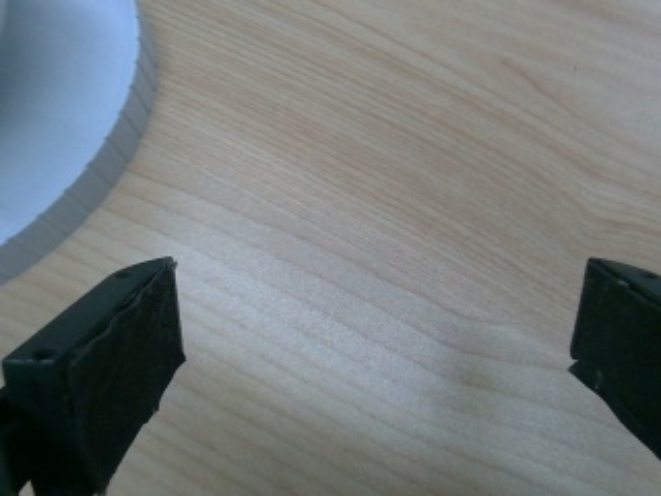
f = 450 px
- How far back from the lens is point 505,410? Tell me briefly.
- By my estimate, point 505,410 is 12.4 centimetres from the camera.
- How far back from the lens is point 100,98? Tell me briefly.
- By my estimate, point 100,98 is 14.5 centimetres from the camera.
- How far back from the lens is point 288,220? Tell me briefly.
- By my estimate, point 288,220 is 14.4 centimetres from the camera.
